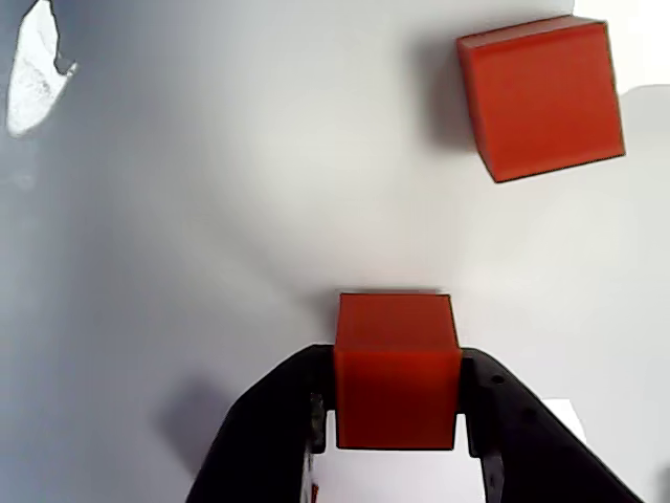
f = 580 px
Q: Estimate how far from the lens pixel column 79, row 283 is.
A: Approx. 11.8 centimeters.
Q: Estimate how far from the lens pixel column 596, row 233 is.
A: Approx. 11.2 centimeters.
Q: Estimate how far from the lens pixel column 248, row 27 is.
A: Approx. 9.6 centimeters.
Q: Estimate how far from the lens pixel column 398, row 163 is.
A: Approx. 10.6 centimeters.
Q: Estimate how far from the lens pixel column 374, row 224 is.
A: Approx. 11.1 centimeters.
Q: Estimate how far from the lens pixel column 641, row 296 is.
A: Approx. 11.7 centimeters.
